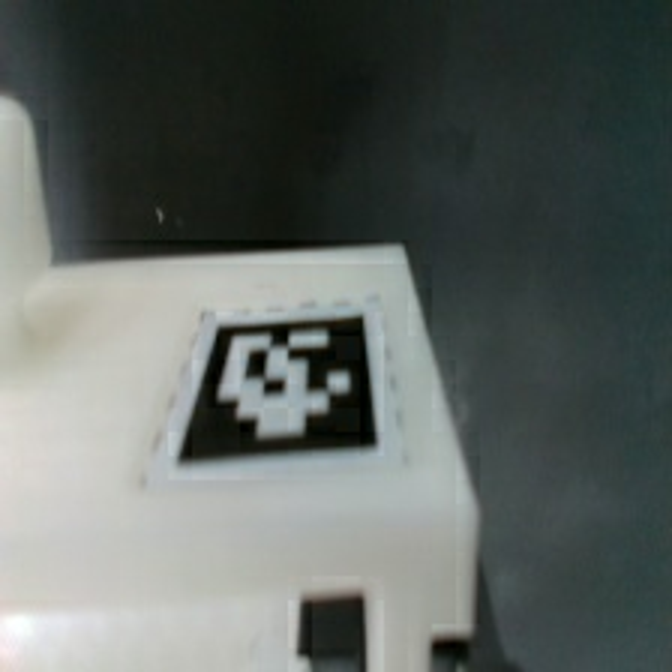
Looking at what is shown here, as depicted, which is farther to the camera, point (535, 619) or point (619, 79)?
point (535, 619)

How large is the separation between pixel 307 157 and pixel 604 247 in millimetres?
82

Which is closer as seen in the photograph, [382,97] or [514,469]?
[382,97]

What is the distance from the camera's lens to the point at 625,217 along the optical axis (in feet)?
0.423

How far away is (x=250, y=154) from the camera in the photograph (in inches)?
4.86

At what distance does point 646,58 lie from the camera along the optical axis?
12.0 cm

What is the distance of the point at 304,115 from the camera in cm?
12.1

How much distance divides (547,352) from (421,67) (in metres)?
0.060

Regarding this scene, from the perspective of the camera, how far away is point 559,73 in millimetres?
120

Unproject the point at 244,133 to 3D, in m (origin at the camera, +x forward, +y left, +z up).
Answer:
(0.122, 0.025, 0.029)

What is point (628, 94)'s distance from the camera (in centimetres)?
12.1

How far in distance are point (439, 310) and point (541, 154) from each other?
0.114ft

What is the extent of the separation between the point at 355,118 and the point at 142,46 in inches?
2.10

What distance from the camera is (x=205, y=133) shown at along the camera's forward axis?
122 mm

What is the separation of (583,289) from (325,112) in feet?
0.253

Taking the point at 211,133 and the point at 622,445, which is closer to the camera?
the point at 211,133

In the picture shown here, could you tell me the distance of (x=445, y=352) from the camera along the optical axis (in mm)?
137

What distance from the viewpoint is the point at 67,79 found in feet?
0.389

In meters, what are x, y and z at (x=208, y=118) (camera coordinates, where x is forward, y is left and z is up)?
(0.121, 0.034, 0.030)

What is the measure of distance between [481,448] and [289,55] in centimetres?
8.5

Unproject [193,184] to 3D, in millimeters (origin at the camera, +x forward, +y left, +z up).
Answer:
(125, 39, 22)
